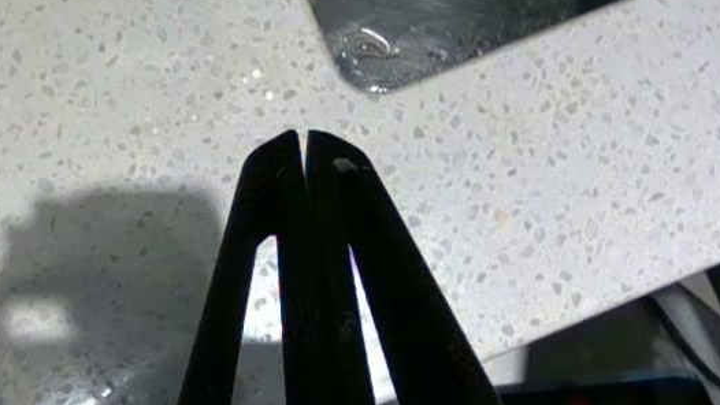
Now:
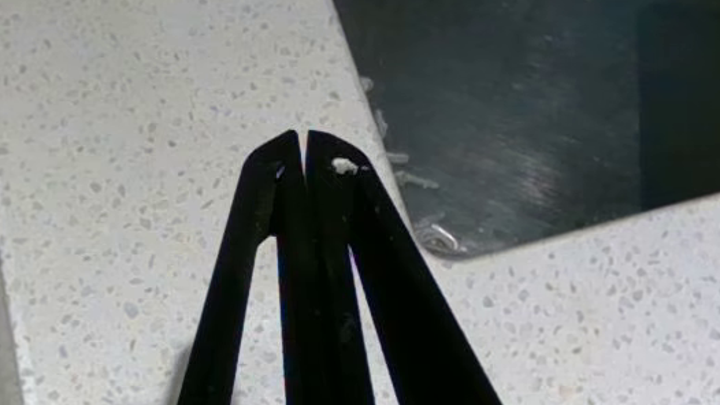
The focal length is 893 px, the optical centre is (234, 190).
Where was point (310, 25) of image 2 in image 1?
out of view
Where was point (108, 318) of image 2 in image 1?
[23, 197]
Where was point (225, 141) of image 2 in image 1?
out of view
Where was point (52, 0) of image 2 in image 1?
out of view
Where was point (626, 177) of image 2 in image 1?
out of view
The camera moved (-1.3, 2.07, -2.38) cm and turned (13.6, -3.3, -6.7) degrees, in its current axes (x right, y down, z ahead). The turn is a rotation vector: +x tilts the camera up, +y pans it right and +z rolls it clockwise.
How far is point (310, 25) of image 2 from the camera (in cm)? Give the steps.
Same point in image 1: out of view, so can't triangulate
Depth by eye ≈ 37.1 cm
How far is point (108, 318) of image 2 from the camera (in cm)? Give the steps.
Same point in image 1: (23, 197)
Lens distortion: small
With the camera's turn undone = (23, 197) rotated by (-13.6, 3.3, 6.7) degrees = (60, 389)
Disparity in y = 389 - 318 = 71 px
Pixels from centre = 389 - 190 = 199 px
Depth = (focal length × move down - pixels from centre × move ahead) / disparity = (893 × 2.07 - 199 × (-2.38)) / 71 = (1848.51 - (-473.62)) / 71 = 2322.13 / 71 = 32.7 cm
